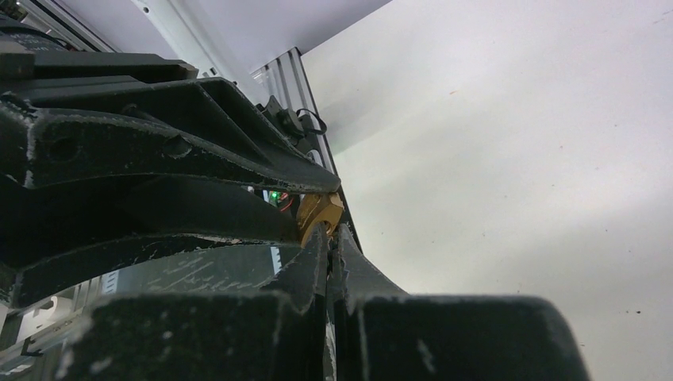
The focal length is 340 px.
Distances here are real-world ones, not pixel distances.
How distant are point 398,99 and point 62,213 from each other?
19.26 inches

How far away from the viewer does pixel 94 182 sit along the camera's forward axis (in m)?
0.127

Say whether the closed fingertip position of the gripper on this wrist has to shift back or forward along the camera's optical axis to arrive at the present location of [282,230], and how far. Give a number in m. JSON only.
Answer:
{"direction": "forward", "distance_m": 0.024}

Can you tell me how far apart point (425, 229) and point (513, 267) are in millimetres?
105

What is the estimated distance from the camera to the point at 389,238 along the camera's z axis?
1.453ft

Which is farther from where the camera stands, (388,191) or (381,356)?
(388,191)

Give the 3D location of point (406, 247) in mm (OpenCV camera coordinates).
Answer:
(90, 69, 427)

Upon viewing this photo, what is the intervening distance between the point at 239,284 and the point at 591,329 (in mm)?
425

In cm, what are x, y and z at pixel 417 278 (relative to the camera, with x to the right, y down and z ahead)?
(9.8, 10.2, 40.4)

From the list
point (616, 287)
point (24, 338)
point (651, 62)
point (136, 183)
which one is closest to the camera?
point (136, 183)

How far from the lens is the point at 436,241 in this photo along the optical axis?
414 millimetres

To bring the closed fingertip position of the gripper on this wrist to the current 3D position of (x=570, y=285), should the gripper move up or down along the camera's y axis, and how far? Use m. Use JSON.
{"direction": "down", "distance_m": 0.076}

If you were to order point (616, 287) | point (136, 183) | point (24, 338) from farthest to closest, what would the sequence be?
point (24, 338) > point (616, 287) > point (136, 183)

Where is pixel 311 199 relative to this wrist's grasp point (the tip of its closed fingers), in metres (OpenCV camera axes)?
(-0.010, -0.013, 0.025)

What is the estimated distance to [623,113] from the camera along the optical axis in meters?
0.384

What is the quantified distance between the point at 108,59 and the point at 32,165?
0.194ft

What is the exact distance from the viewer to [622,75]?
0.404 metres

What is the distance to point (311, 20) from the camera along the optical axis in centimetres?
69.8

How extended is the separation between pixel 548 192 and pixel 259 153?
0.358m

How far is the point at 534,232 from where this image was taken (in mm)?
371

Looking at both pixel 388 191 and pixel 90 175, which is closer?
pixel 90 175

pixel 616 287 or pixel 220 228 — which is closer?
pixel 220 228

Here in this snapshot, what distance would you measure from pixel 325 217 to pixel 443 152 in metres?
0.344

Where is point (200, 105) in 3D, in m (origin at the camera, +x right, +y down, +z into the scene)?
(-0.059, -0.038, 0.149)

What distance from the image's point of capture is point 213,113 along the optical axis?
0.150 meters

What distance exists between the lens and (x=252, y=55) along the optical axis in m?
0.730

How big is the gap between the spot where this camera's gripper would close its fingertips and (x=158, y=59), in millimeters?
107
